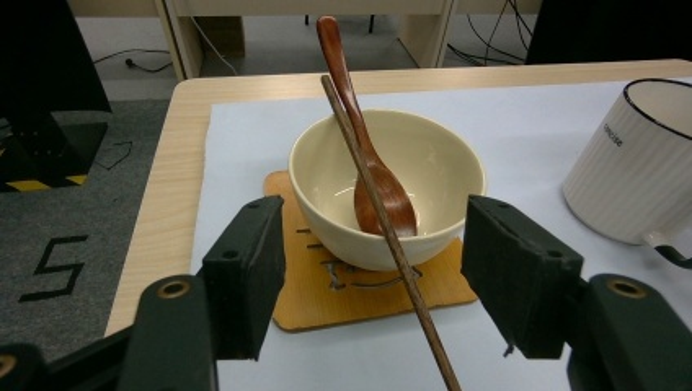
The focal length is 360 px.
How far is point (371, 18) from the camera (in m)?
2.334
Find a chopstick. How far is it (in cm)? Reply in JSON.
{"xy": [341, 118], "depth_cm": 24.0}
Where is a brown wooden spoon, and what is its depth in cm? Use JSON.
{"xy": [390, 189], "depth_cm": 24.0}
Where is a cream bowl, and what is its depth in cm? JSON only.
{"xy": [431, 158], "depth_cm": 26.1}
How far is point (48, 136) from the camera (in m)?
1.204
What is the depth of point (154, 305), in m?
0.061
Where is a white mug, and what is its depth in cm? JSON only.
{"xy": [627, 183], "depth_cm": 24.2}
